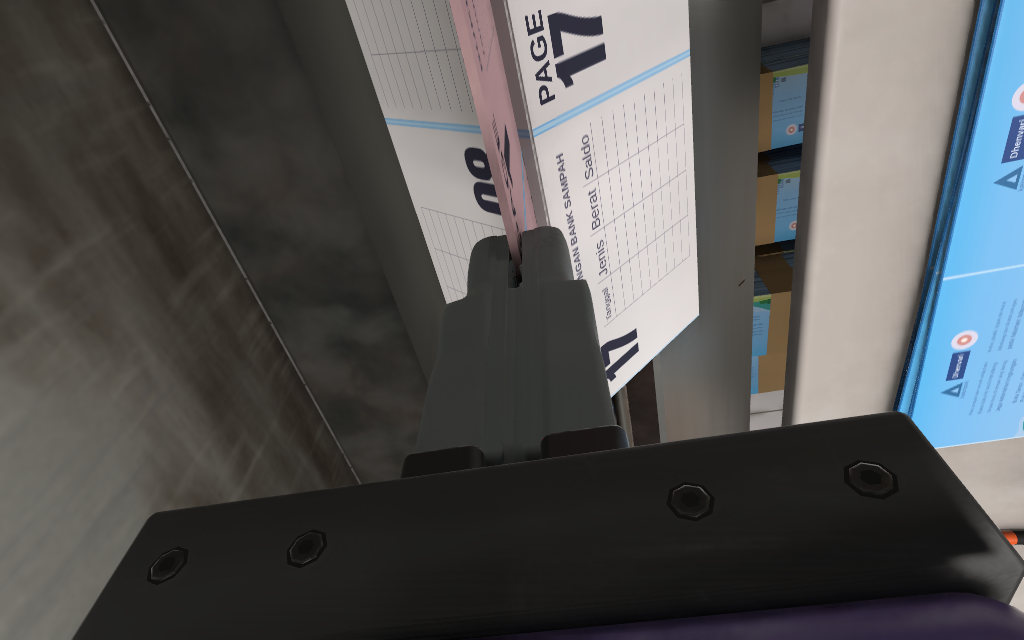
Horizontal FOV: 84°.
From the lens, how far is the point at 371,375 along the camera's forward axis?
1.598ft

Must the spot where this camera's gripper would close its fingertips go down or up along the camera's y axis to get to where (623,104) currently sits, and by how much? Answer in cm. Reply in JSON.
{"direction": "up", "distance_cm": 8.6}

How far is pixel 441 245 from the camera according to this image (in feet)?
1.075

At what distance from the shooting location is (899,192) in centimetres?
33.8

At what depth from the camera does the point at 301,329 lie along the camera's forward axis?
0.461 m

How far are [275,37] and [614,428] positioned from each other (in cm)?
35.3

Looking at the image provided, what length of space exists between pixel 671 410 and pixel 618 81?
0.742 ft

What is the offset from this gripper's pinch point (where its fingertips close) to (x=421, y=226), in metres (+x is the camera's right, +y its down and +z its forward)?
(-0.057, -0.044, 0.180)

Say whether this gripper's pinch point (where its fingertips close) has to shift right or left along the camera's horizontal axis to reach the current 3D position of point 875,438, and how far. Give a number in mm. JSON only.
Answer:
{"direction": "right", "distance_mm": 35}

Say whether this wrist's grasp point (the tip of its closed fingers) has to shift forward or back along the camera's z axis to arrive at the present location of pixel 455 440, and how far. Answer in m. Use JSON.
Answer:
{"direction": "back", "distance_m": 0.066}

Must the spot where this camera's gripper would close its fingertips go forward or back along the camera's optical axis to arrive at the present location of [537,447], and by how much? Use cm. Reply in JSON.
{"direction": "back", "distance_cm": 6.9}

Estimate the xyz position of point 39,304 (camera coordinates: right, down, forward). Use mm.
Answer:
(-622, -20, 743)

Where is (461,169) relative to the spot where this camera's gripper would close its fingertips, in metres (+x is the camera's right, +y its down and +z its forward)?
(-0.028, -0.061, 0.119)

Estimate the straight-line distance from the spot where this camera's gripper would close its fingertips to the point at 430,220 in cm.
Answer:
18.1

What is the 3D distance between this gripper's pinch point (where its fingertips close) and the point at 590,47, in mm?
131

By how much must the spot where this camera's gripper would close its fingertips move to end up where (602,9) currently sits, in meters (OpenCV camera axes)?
(0.033, -0.115, 0.078)

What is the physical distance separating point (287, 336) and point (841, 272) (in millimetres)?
414

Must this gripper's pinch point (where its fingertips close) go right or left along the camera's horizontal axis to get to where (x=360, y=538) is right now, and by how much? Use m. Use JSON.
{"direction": "left", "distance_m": 0.021}

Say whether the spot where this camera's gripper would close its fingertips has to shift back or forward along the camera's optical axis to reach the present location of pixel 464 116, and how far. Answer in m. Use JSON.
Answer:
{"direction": "forward", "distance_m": 0.096}

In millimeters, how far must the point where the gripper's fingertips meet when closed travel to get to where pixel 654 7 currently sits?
172
